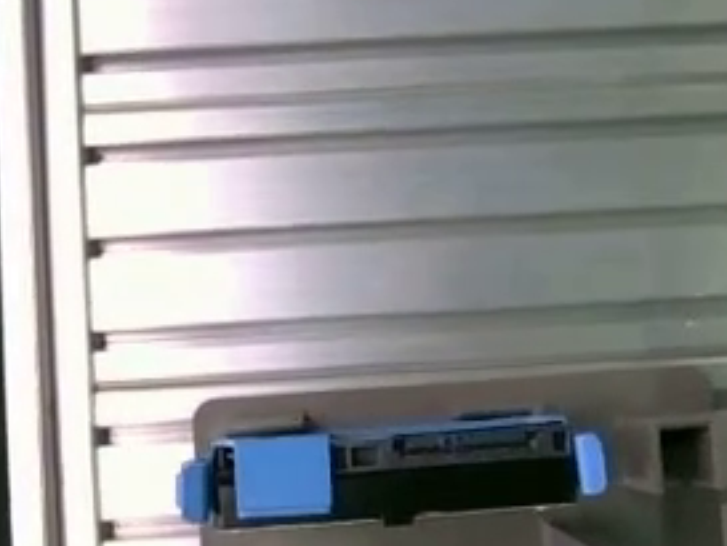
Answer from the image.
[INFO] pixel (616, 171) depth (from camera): 0.46 m
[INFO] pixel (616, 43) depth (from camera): 0.46 m
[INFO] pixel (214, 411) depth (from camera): 0.43 m
